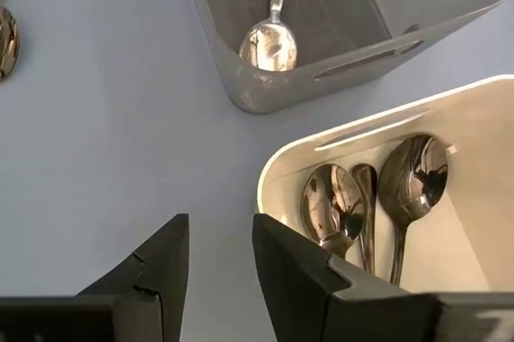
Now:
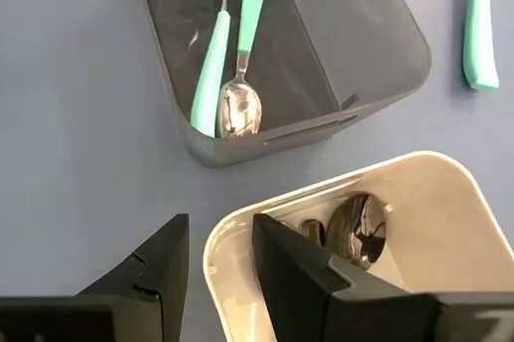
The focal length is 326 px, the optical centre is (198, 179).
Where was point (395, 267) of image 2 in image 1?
[456, 217]
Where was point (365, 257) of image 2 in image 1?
[423, 200]
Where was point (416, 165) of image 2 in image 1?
[494, 94]
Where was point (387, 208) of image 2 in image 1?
[451, 149]
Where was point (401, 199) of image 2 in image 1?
[468, 138]
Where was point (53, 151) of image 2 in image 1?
[94, 99]
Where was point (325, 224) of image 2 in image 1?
[378, 170]
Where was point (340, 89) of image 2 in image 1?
[397, 24]
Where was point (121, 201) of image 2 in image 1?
[163, 147]
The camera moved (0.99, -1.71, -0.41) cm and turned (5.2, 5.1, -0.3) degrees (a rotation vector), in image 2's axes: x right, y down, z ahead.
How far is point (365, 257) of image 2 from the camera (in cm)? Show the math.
In image 1: (423, 200)
Lens distortion: small
Without the rotation = (423, 200) rotated by (-5.2, -5.1, 0.3) degrees = (384, 229)
Disparity in y = 229 - 257 = -28 px
Pixels from centre = 229 - 179 = 50 px
Depth = (focal length * move down - pixels from centre * move ahead) / disparity = (326 * (-1.71) - 50 * (-0.41)) / (-28) = (-557.46 - (-20.5)) / (-28) = -536.96 / (-28) = 19.2 cm
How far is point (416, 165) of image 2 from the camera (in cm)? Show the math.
In image 1: (494, 94)
Lens distortion: small
Without the rotation = (494, 94) rotated by (-5.2, -5.1, 0.3) degrees = (441, 131)
Disparity in y = 131 - 165 = -34 px
Pixels from centre = 131 - 179 = -48 px
Depth = (focal length * move down - pixels from centre * move ahead) / disparity = (326 * (-1.71) - (-48) * (-0.41)) / (-34) = (-557.46 - 19.68) / (-34) = -577.14 / (-34) = 17.0 cm
